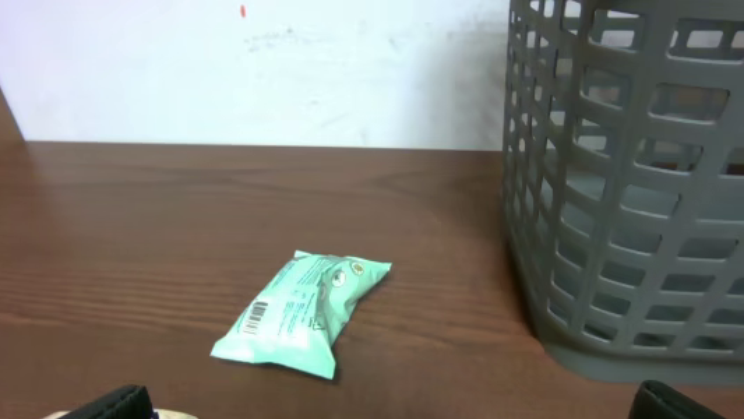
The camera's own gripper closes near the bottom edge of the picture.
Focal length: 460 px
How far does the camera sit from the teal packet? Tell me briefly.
Roughly 29.3cm.
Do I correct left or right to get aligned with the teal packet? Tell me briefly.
Should be left.
